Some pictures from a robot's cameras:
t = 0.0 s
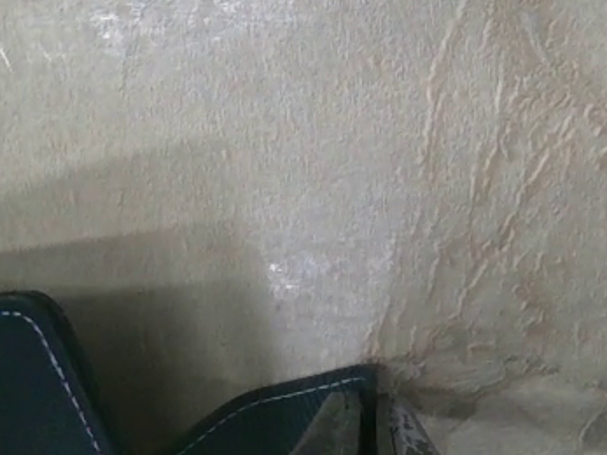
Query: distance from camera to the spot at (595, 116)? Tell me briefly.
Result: Close to 123 millimetres.
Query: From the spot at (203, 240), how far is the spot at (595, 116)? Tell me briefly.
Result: Roughly 78 millimetres in a straight line.
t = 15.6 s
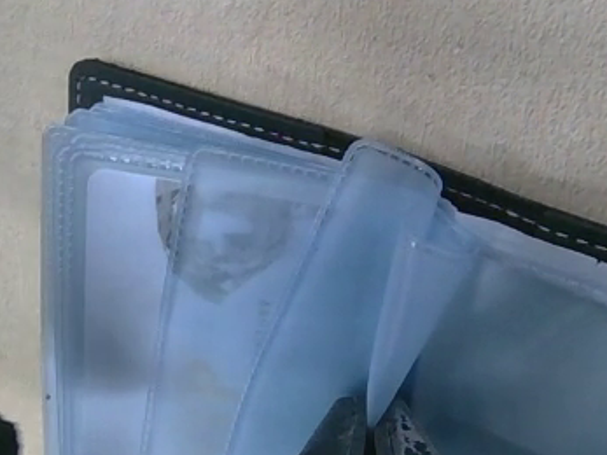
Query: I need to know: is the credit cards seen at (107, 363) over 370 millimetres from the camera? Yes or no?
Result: No
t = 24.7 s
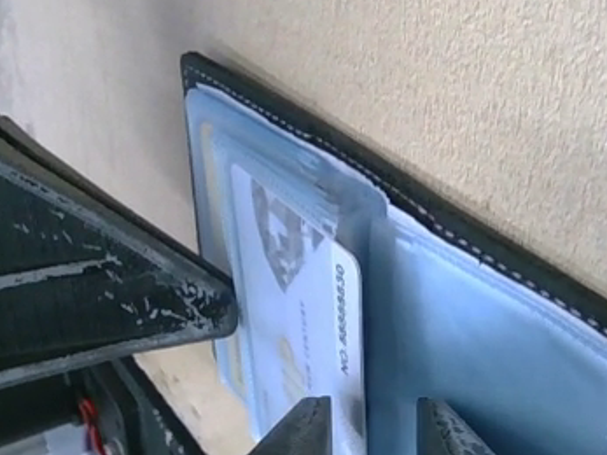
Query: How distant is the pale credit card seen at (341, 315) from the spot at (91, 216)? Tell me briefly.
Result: That's roughly 70 millimetres.
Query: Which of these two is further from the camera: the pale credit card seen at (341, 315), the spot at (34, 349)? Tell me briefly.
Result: The spot at (34, 349) is farther.
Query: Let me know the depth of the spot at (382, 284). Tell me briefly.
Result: The depth is 147 millimetres.
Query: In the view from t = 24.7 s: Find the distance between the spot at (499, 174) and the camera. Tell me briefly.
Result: Estimated at 120 millimetres.
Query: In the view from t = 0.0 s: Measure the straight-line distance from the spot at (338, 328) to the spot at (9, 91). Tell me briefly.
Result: That's roughly 79 millimetres.
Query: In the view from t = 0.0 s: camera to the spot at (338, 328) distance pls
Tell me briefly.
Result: The camera is 151 millimetres from the spot at (338, 328).
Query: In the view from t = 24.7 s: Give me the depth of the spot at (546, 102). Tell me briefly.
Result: 108 millimetres or so.
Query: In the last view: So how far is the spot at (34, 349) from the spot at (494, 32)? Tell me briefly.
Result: Best guess: 135 millimetres.
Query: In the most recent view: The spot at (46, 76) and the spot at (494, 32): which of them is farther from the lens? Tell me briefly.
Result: Farther: the spot at (46, 76)
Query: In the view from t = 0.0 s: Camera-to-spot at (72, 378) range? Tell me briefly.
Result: 142 millimetres from the camera.
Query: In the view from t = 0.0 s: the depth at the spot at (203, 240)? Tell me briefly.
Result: Approximately 154 millimetres.
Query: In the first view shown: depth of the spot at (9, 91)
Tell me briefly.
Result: Approximately 157 millimetres.
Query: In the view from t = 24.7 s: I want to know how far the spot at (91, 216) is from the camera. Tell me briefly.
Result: Estimated at 186 millimetres.
